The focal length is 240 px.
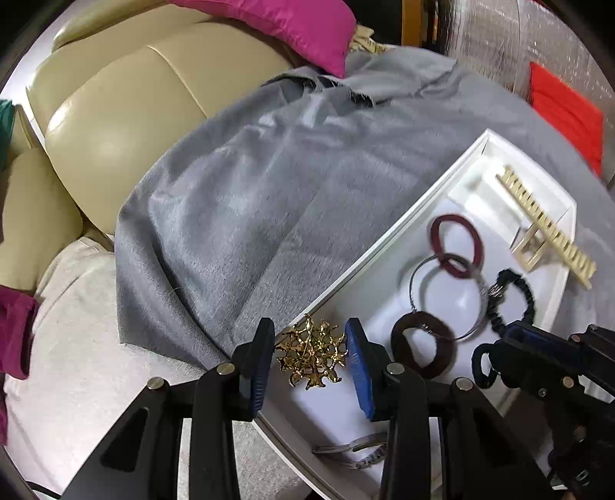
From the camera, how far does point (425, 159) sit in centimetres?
23.7

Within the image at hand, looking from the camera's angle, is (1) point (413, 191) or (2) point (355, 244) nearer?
(2) point (355, 244)

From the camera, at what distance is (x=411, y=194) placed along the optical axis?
209mm

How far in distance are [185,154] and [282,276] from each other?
22.2 cm

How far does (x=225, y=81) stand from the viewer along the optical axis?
293mm

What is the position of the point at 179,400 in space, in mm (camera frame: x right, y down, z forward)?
(-44, 51, 60)

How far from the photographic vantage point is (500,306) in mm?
131

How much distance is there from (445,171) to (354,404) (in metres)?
0.25

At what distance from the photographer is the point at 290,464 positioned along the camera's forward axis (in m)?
0.09

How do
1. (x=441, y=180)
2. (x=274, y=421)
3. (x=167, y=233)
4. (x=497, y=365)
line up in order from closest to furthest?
(x=497, y=365)
(x=274, y=421)
(x=441, y=180)
(x=167, y=233)

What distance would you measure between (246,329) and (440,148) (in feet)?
0.97

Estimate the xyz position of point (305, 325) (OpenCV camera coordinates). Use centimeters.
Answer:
(-0.1, 3.9, 11.8)

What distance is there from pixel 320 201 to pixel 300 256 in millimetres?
58

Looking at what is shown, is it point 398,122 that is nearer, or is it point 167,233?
point 167,233

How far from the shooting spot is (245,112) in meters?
0.31

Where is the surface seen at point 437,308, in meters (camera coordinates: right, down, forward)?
(0.092, 0.040, 0.145)

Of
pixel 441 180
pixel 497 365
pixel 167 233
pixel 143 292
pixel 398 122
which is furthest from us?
pixel 398 122

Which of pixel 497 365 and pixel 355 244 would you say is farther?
pixel 355 244

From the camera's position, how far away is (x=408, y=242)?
172 millimetres

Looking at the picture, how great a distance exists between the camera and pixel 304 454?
0.10m

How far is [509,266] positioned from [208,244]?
0.27m

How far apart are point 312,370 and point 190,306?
132 mm

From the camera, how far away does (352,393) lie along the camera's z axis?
0.13m
